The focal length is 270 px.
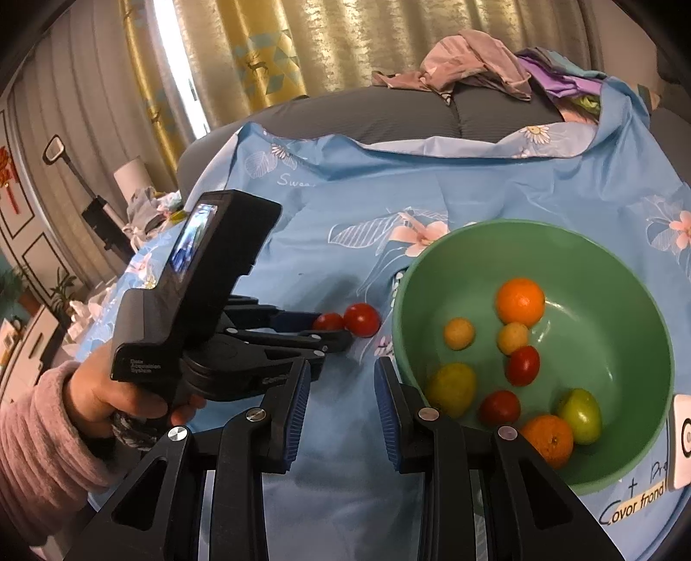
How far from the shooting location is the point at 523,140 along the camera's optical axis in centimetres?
37.0

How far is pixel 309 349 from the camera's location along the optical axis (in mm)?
176

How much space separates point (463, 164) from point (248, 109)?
3.003 feet

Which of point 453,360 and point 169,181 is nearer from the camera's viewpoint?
point 453,360

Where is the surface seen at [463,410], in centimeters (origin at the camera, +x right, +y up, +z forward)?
(7.6, -7.2, 14.6)

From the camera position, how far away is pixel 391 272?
243 mm

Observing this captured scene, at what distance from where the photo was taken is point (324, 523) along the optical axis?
121mm

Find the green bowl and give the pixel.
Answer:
(605, 258)

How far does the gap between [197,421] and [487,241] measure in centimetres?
30.3

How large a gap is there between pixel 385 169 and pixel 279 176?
24.1 centimetres

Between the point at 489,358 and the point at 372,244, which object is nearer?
the point at 489,358

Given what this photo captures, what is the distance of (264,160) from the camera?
54.5 centimetres

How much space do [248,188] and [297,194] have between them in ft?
0.441

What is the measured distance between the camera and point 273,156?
544 millimetres

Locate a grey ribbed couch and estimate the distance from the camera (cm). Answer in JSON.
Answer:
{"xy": [388, 116], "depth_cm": 47.6}

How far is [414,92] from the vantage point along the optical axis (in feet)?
1.485

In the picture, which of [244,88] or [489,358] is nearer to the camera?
[489,358]

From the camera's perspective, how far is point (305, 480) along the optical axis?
0.440ft

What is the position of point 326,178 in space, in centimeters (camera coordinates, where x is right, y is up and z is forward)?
(-3.8, 25.9, 54.8)
